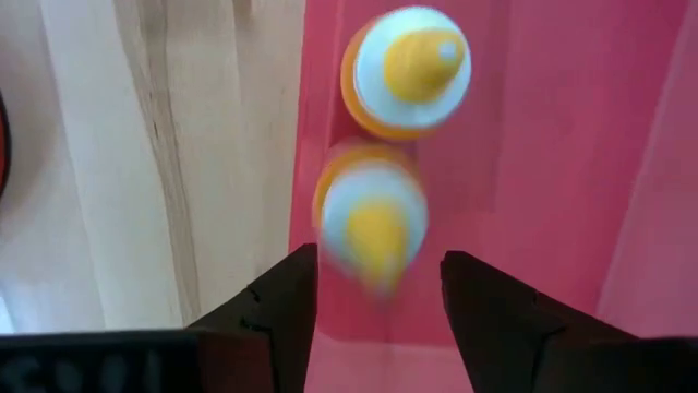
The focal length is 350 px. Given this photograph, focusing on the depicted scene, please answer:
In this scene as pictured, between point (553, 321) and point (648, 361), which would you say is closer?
point (648, 361)

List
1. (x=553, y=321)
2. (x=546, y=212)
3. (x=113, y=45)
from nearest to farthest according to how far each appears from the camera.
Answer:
(x=553, y=321) < (x=113, y=45) < (x=546, y=212)

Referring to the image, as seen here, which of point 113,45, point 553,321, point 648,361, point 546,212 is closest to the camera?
point 648,361

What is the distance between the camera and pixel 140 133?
0.176 metres

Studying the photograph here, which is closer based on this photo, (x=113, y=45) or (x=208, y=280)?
(x=113, y=45)

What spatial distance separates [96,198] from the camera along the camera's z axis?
0.184 m

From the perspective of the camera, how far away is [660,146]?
18.4 cm

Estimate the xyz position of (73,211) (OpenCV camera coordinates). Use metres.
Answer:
(-0.147, 0.006, 0.185)

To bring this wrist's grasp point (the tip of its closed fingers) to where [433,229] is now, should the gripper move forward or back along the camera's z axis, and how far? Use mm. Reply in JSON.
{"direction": "forward", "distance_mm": 83}

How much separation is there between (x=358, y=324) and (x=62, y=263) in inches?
6.59

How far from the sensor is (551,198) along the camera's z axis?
0.622 feet

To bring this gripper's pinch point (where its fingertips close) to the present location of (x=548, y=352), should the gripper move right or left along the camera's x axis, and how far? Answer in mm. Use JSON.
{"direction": "right", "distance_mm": 22}

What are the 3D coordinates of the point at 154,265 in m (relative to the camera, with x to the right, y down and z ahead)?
(-0.109, 0.036, 0.193)

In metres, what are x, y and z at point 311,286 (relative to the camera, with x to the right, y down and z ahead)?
(-0.009, 0.020, 0.083)

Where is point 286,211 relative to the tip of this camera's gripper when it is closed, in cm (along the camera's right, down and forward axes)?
(-4.5, -1.3, 7.8)

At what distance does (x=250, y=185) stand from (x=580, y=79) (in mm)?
175

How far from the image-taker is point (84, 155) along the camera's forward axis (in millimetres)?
178

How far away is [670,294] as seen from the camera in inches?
8.11

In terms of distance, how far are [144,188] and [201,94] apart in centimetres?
5.8

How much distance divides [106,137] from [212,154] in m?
0.053

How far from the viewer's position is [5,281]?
19.4 centimetres

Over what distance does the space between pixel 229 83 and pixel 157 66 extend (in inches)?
1.38

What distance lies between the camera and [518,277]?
0.658 feet

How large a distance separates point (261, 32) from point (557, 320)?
0.165 m

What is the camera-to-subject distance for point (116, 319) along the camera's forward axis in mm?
201

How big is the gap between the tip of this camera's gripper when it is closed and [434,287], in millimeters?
103
